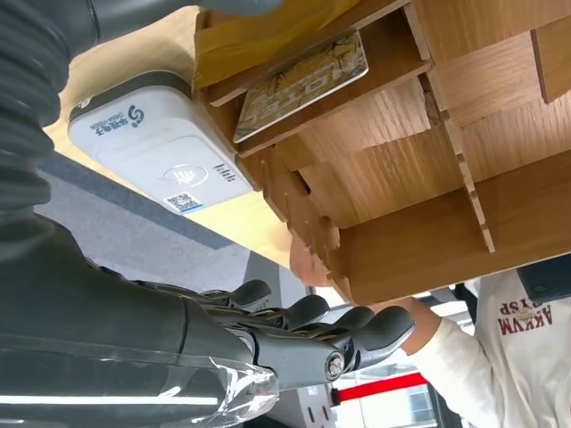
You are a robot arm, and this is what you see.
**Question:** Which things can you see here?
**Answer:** I can see a robotic hand, a wooden organizer with compartments, a patterned card, a white rounded device, a tabletop and part of a person.

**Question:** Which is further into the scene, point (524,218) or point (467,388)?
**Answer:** Point (467,388)

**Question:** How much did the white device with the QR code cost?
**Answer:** The photo doesn't show its price, so I can't tell.

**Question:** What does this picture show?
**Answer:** A dark robotic hand reaches near a wooden compartment organizer and a white rounded device on a table, with a person in a light top standing nearby.

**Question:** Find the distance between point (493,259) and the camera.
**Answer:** Approximately 21.7 cm

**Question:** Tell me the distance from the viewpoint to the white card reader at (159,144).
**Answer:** Approximately 26.3 cm

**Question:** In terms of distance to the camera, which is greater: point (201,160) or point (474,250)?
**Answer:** Point (201,160)

